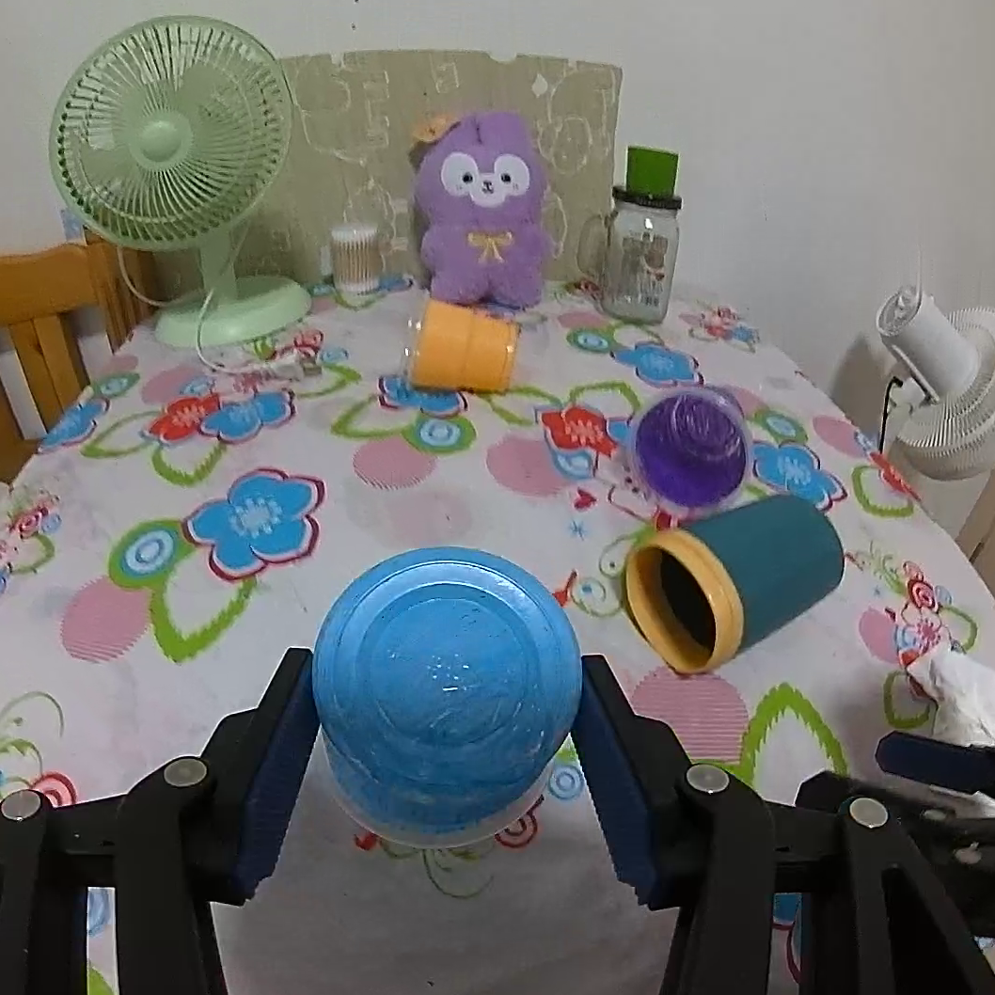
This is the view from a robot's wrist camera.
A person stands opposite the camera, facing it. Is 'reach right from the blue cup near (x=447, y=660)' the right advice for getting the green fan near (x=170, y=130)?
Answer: Yes.
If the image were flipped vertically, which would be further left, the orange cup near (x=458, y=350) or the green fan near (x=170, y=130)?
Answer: The green fan.
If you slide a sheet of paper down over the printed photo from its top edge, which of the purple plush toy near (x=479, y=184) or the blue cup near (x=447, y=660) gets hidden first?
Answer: The purple plush toy.
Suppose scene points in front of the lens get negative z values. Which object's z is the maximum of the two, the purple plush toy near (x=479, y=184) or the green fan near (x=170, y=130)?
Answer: The green fan.
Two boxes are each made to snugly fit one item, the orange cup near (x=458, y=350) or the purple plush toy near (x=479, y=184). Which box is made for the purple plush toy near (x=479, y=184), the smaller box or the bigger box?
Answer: The bigger box.
